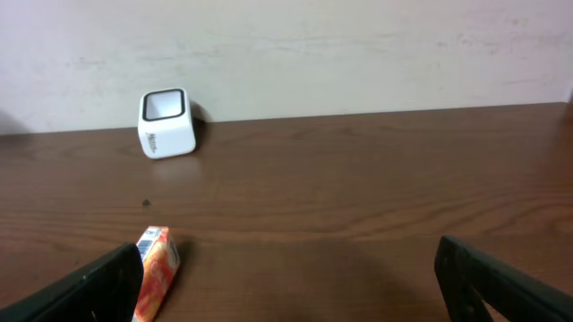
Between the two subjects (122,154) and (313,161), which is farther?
(122,154)

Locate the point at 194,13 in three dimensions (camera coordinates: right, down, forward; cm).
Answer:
(-15.4, -25.3, 50.0)

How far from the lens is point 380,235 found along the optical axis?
1.013 feet

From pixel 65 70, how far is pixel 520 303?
0.72 metres

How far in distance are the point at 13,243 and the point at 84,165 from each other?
0.577ft

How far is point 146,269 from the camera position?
239 millimetres

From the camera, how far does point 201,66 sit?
1.797 feet

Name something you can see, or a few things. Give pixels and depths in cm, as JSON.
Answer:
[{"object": "orange box", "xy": [158, 267], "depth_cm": 25.2}, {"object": "scanner", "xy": [166, 122], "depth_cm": 46.5}]

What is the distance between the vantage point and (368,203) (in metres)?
0.35

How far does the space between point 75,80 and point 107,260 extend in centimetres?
64.3

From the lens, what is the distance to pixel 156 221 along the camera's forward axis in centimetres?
36.0

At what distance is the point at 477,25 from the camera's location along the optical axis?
494 mm

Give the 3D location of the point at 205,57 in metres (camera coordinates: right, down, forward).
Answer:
(-0.146, -0.190, 0.538)

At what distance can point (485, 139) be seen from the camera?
464 millimetres

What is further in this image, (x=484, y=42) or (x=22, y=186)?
(x=484, y=42)

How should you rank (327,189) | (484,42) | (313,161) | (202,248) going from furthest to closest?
(484,42), (313,161), (327,189), (202,248)

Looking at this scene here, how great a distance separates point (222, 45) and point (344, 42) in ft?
0.72

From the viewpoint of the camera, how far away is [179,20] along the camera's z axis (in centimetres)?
50.6
